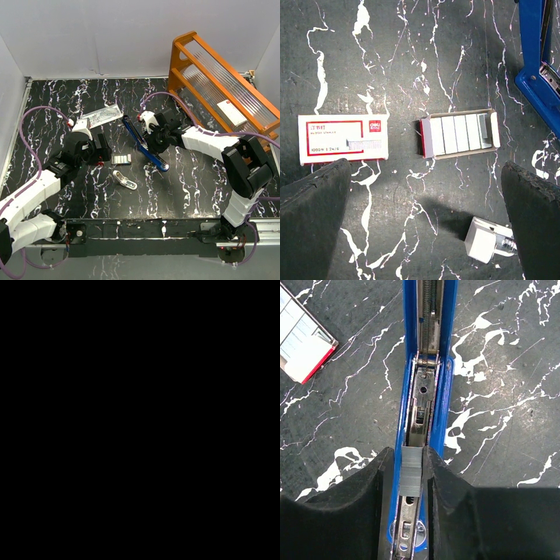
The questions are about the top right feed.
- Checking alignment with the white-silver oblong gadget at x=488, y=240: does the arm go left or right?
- right
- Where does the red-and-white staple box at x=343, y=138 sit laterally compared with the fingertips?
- 6.6 centimeters left
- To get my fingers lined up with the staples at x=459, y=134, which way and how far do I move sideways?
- 3.2 centimeters right
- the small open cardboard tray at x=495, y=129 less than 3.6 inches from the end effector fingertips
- no
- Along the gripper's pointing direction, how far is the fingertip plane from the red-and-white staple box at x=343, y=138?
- approximately 5.2 centimeters
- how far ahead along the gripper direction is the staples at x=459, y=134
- approximately 8.3 centimeters
